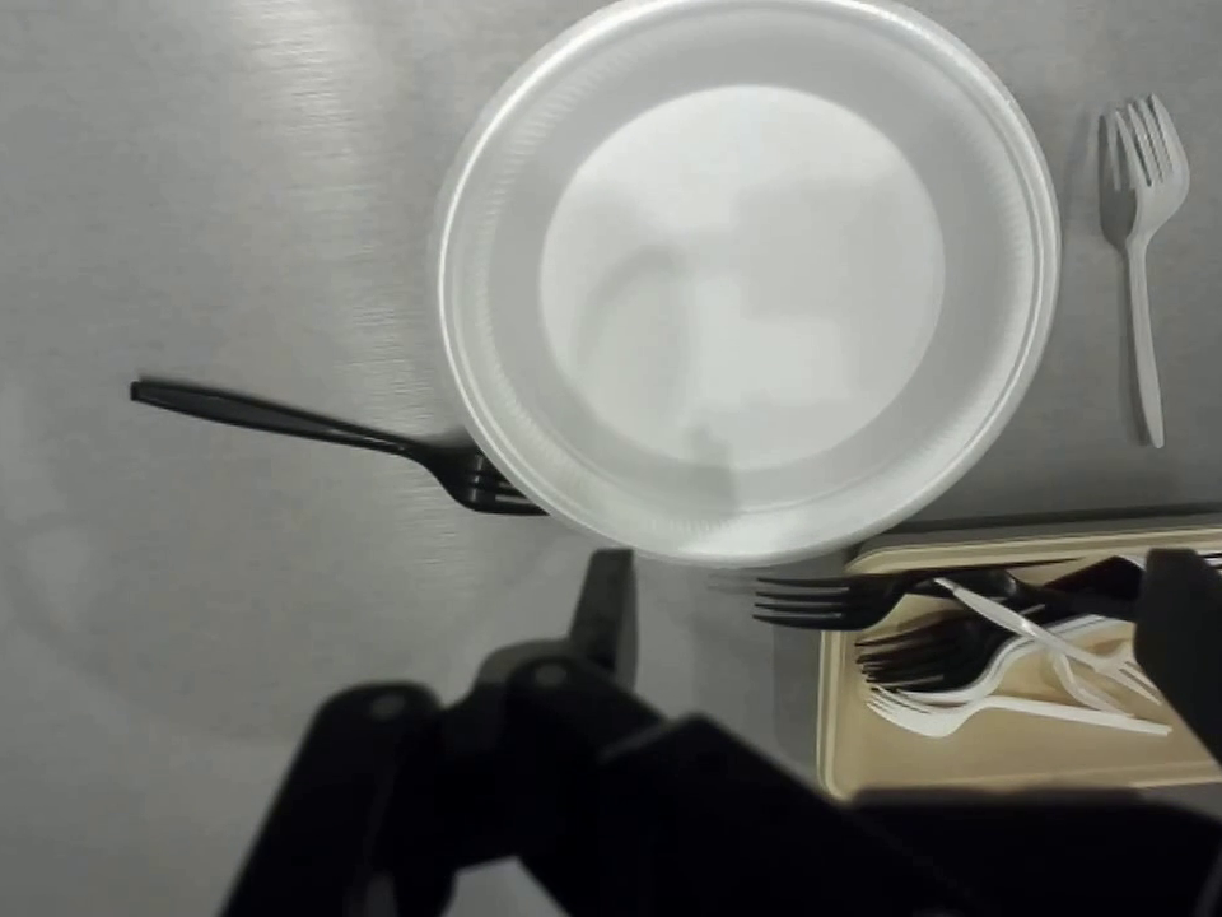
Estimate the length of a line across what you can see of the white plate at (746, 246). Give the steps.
Real size ≈ 22.4 cm
Opposite edges: (437, 282), (1055, 282)
Size in the image = 1055 − 437 = 618 px
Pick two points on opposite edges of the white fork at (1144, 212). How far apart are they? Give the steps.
Real size ≈ 13.3 cm
Opposite edges: (1144, 98), (1144, 423)
Size in the image = 423 − 98 = 325 px
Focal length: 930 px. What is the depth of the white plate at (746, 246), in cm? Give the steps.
Depth = focal length × real size ÷ size in the image = 930 × 22.4 ÷ 618 = 33.7 cm
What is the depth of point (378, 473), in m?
0.39
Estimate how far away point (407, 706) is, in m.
0.11
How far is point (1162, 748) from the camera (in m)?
0.48
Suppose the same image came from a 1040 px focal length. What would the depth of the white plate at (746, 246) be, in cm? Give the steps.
Depth = focal length × real size ÷ size in the image = 1040 × 22.4 ÷ 618 = 37.7 cm
